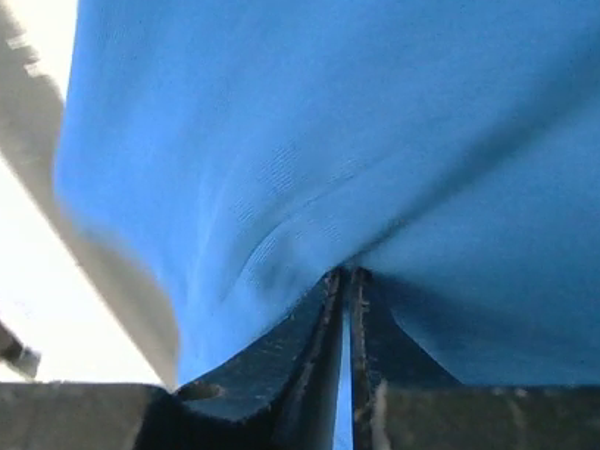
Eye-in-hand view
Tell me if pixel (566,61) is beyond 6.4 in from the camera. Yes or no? No.
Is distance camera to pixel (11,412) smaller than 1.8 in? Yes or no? Yes.
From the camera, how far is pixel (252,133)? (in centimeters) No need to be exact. It's about 15 cm away.
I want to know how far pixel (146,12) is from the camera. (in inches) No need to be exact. 6 in, roughly.
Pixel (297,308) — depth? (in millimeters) It's roughly 119 mm from the lens.
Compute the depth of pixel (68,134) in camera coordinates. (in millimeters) Close to 219 mm.
